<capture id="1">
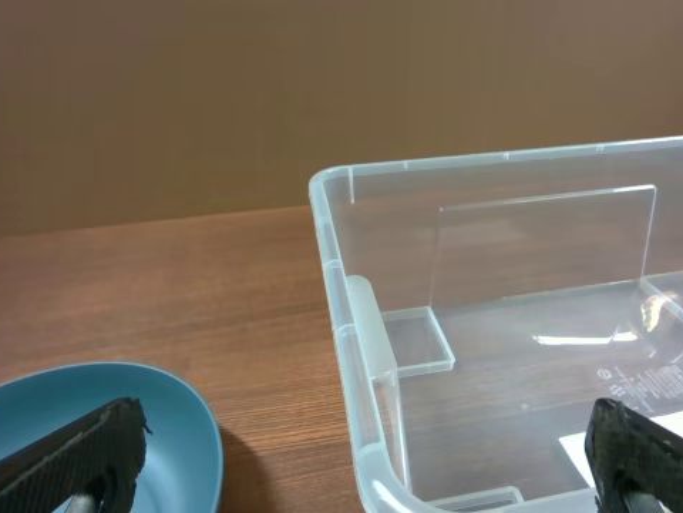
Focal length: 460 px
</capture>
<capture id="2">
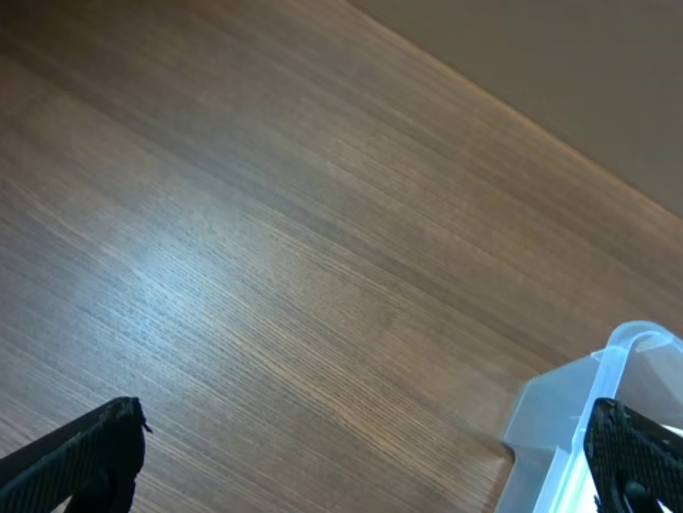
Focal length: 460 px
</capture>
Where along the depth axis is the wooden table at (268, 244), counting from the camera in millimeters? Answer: 403 millimeters
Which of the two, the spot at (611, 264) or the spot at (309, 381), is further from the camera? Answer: the spot at (611, 264)
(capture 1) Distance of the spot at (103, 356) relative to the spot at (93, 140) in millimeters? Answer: 286 millimeters
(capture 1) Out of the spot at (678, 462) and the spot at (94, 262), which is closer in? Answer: the spot at (678, 462)
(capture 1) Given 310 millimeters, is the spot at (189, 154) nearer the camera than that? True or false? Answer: false
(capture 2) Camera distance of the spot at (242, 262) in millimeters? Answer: 394 millimeters
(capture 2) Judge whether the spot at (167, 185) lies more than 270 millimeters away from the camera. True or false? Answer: true
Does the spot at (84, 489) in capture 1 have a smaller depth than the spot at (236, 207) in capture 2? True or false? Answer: true
